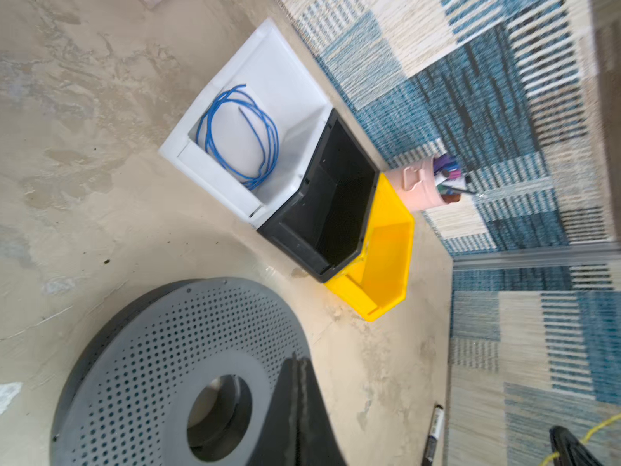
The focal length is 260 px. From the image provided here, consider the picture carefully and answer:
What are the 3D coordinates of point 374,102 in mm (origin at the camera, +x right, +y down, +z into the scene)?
(130, -252, 537)

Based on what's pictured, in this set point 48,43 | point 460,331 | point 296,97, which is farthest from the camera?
point 460,331

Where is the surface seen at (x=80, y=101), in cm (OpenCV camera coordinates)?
(-20.2, -10.7, 21.5)

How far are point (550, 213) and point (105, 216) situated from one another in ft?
2.730

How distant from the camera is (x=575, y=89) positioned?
428 mm

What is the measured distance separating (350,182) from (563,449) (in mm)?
383

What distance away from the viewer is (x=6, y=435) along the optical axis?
16.7 cm

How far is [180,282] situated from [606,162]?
2.398ft

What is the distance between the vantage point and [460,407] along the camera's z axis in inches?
26.20

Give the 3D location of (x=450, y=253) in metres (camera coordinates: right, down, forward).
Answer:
(0.436, 0.059, 0.842)

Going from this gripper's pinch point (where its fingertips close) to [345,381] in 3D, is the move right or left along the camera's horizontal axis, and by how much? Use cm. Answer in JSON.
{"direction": "right", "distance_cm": 5.6}

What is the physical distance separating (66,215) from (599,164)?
798 mm

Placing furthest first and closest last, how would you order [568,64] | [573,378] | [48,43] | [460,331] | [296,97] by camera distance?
1. [460,331]
2. [573,378]
3. [568,64]
4. [296,97]
5. [48,43]

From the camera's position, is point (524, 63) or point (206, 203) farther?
point (524, 63)

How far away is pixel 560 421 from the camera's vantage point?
0.554 m

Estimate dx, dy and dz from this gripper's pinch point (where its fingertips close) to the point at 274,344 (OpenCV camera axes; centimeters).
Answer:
(-2.9, 4.9, 15.0)

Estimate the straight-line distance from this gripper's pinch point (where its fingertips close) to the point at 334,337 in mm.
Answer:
322

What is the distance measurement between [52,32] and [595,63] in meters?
0.668

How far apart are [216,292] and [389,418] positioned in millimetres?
424

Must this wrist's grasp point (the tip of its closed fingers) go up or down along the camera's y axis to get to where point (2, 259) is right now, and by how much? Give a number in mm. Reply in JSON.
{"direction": "up", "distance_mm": 30}

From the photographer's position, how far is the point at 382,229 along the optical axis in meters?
0.494

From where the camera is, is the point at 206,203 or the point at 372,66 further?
the point at 372,66

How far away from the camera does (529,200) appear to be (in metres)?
0.613

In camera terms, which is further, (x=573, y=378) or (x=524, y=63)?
(x=573, y=378)

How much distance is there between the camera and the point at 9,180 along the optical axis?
0.180 m

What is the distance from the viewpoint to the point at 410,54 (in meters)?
0.453

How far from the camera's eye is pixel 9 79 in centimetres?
18.6
